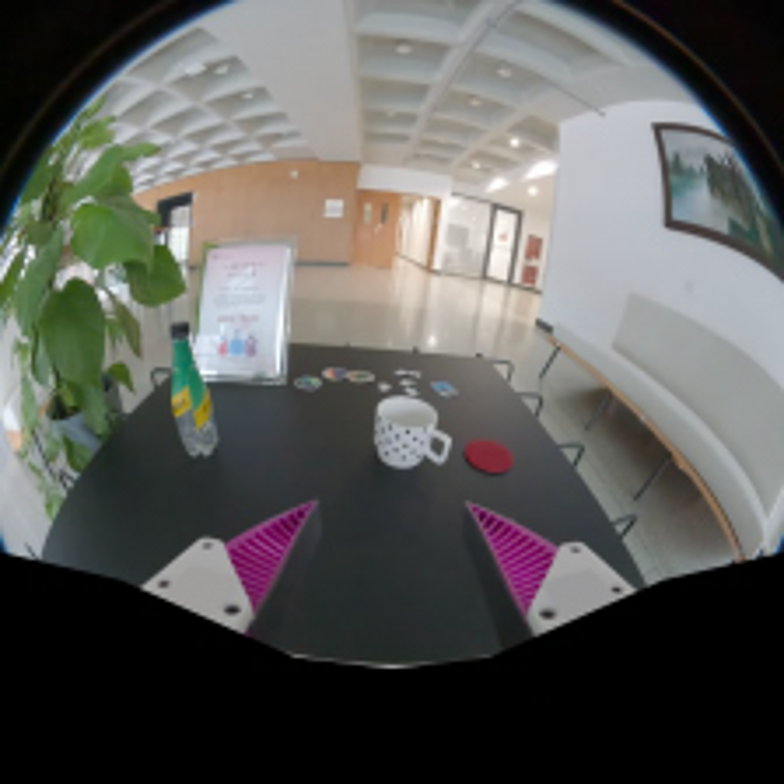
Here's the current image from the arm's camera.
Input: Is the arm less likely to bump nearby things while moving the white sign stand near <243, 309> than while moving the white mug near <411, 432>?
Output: no
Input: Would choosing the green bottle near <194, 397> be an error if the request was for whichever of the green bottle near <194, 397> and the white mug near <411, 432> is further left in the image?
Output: no
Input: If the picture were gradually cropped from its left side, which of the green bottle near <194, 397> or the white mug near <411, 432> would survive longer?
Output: the white mug
